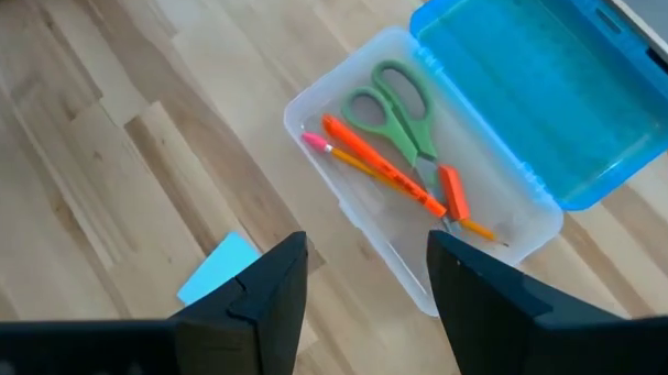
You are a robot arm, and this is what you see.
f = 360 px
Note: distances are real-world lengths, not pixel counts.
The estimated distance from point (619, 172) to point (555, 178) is 5.0 centimeters.
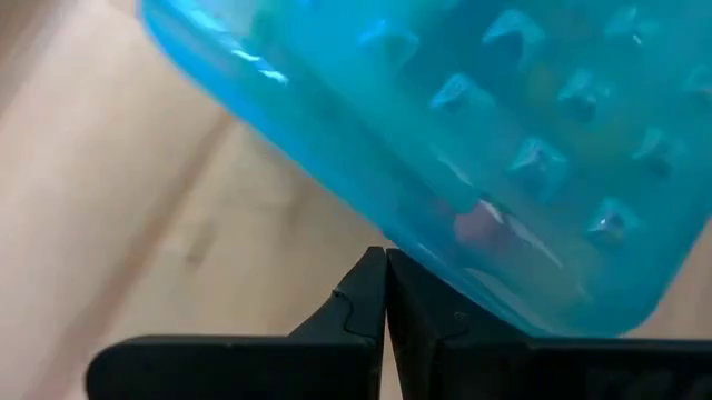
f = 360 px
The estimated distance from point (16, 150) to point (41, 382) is 6.9 centimeters.
